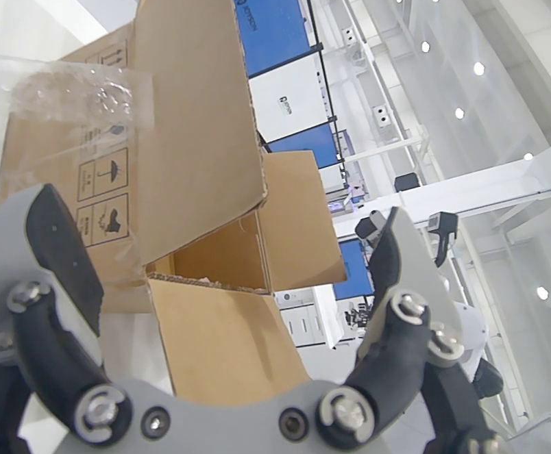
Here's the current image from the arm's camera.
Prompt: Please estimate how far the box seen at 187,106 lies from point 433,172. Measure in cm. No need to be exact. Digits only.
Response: 682

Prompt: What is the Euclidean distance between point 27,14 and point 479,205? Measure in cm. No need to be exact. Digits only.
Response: 529

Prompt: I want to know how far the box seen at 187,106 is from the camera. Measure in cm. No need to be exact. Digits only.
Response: 20

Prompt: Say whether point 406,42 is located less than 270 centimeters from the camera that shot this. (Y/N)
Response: N.

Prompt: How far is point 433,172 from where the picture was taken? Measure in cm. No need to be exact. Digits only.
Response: 631

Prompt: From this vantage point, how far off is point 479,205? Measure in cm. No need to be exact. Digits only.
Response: 469

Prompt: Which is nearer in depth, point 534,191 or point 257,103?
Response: point 257,103

